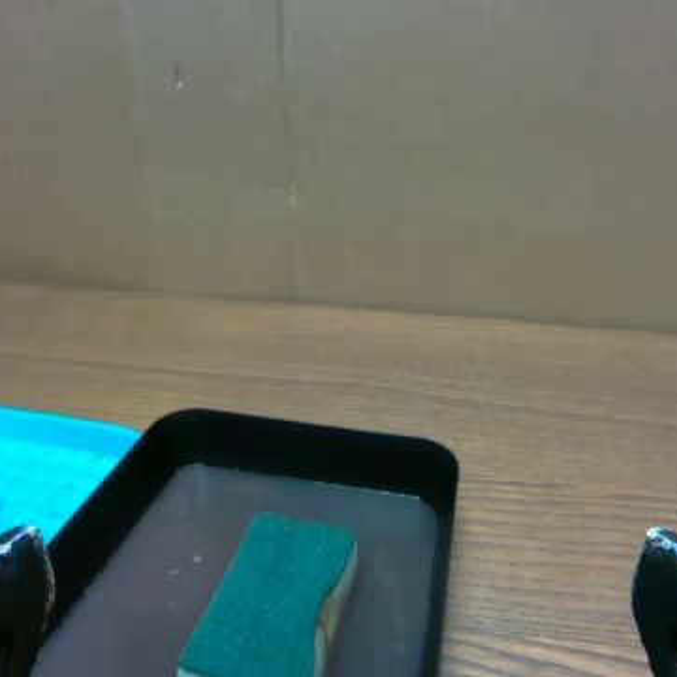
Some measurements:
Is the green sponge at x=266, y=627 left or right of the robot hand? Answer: left
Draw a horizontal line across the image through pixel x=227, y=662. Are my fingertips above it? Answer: yes
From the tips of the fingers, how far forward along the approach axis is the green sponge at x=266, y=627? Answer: 4.3 in
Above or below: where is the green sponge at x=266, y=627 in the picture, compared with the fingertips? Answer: below
